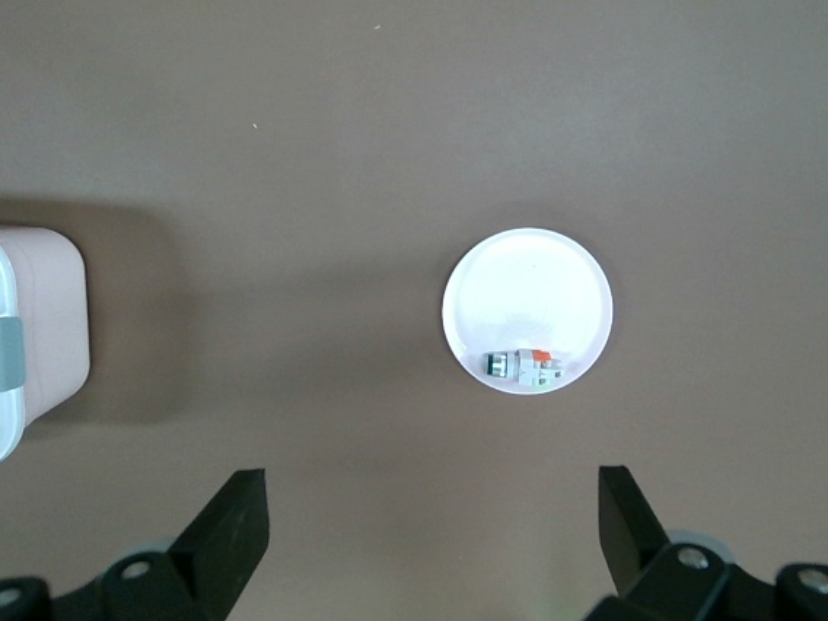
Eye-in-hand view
Does the plate at [526, 289] fit in 70 mm of space side to side?
A. No
B. Yes
A. No
The white box at [44, 286] to the plate at [526, 289], how far?
A. 485 mm
B. 309 mm
C. 761 mm
A. 485 mm
